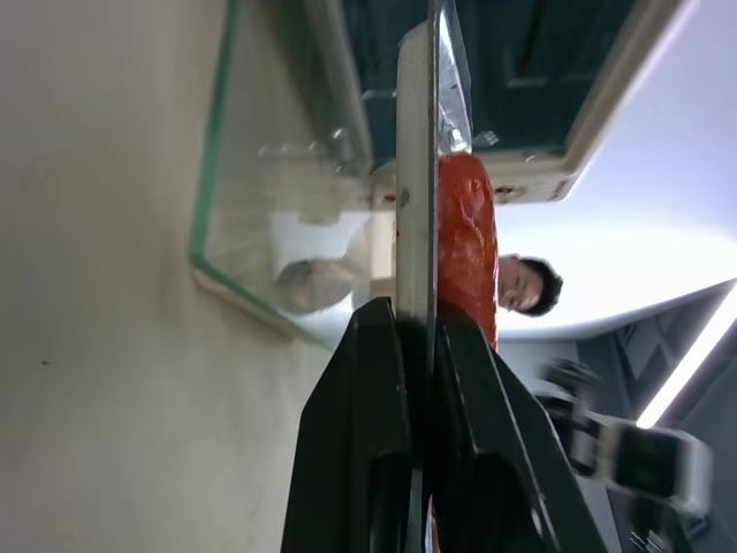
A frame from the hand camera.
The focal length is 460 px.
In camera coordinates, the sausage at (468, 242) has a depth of 4.0in.
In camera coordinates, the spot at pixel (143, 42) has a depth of 4.8in.
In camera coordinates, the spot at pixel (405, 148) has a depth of 3.0in.
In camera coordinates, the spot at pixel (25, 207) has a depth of 3.7in.
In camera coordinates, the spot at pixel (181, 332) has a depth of 5.5in.
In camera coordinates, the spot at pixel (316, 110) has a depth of 9.8in.
